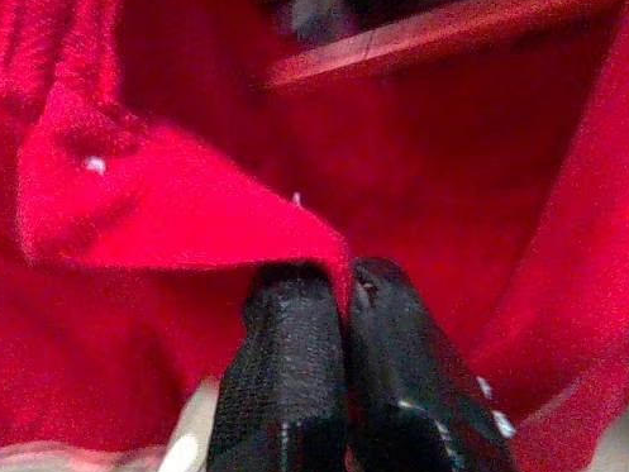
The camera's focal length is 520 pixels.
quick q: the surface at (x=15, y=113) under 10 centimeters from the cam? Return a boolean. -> true
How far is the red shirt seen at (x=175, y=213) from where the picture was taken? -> 7 centimeters
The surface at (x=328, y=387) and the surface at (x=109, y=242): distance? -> 4 centimeters
